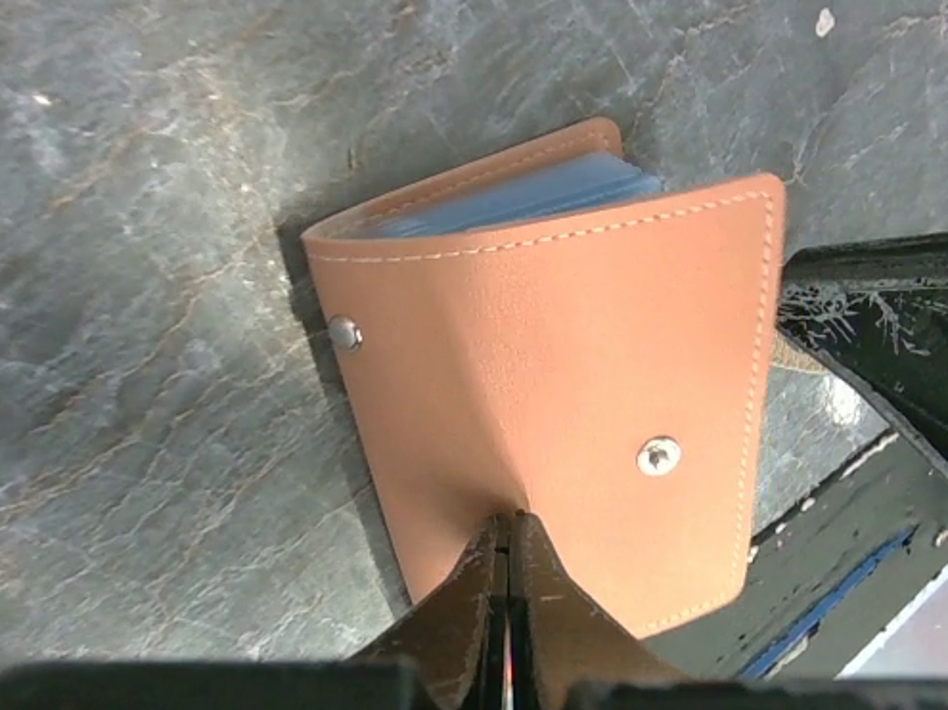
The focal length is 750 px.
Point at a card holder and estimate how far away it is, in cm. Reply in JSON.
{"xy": [556, 368], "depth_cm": 13.6}
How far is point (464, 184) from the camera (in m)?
0.139
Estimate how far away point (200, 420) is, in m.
0.128
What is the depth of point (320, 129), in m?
0.123
